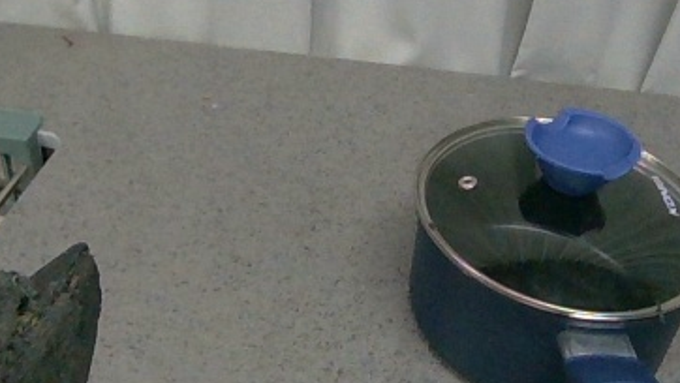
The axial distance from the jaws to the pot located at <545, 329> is 190 millimeters.
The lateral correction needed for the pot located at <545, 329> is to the right.
